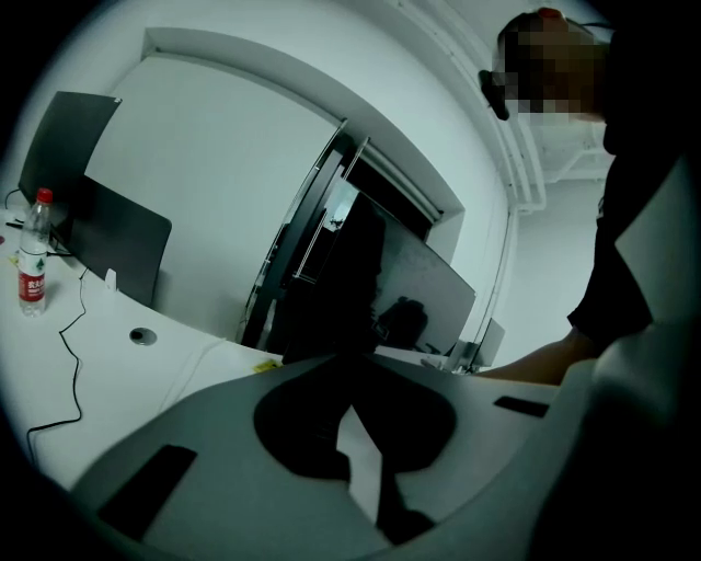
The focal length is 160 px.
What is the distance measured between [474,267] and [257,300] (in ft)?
4.572

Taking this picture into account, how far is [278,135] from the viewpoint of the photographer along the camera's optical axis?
51.4 centimetres

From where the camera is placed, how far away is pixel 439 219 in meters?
1.033

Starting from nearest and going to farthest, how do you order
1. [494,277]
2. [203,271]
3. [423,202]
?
[203,271] → [423,202] → [494,277]

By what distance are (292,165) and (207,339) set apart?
0.663 metres

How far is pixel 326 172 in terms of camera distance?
2.324 feet

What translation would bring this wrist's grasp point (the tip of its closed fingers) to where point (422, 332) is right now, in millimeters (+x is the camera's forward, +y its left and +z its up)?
(327, -204, -114)

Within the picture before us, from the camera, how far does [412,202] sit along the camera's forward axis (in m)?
0.935

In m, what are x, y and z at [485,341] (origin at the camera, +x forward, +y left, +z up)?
(0.898, -0.944, -0.462)

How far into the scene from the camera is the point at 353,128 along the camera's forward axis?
2.177 feet

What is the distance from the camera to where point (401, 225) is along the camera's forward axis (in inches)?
13.58

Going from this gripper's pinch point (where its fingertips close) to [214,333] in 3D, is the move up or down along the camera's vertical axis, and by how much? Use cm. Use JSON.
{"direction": "down", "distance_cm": 18.3}

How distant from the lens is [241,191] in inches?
19.64

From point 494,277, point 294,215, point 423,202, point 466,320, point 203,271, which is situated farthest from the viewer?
point 494,277

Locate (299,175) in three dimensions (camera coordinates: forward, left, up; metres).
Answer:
(0.587, 0.196, 0.394)

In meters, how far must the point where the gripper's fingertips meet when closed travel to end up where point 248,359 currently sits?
0.411

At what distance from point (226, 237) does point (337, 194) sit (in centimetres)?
53.0

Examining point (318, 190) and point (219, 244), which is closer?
point (219, 244)

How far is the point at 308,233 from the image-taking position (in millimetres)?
711

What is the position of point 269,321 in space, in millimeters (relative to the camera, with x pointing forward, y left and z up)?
(671, 347, -208)

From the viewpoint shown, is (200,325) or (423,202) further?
(423,202)

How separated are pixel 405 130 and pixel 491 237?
121.1cm

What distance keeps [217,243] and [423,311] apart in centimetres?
70.6

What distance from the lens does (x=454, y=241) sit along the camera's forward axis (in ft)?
2.923

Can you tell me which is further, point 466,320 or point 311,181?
point 311,181

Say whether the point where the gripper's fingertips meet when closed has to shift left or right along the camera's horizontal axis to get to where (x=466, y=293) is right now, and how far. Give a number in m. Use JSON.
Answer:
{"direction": "right", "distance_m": 0.415}

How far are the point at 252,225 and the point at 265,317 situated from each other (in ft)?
1.270
